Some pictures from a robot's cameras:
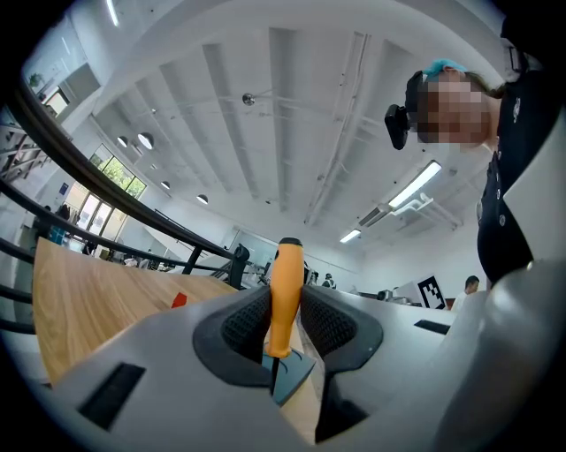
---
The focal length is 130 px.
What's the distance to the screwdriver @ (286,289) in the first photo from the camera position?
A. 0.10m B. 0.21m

A. 0.10m

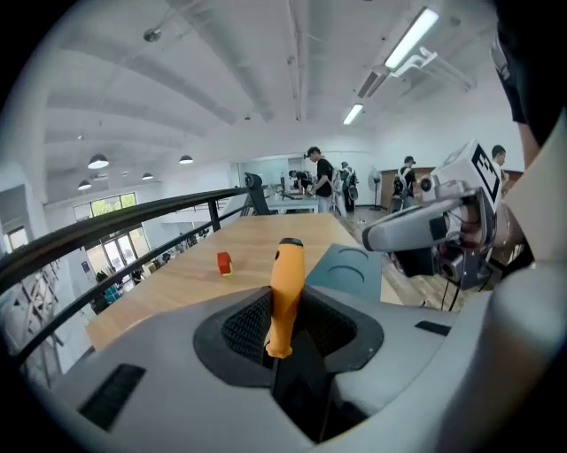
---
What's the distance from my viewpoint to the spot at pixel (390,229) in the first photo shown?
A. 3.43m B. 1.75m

A. 3.43m

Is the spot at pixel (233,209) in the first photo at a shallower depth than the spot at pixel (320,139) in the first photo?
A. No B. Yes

A. No

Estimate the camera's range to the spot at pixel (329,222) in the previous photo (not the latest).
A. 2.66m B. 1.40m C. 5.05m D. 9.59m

C. 5.05m

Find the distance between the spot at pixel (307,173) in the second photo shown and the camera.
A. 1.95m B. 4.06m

B. 4.06m

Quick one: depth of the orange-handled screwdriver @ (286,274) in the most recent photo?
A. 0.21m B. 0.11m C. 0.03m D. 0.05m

B. 0.11m

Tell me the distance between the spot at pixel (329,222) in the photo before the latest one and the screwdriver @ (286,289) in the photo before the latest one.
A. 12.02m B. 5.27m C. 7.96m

B. 5.27m

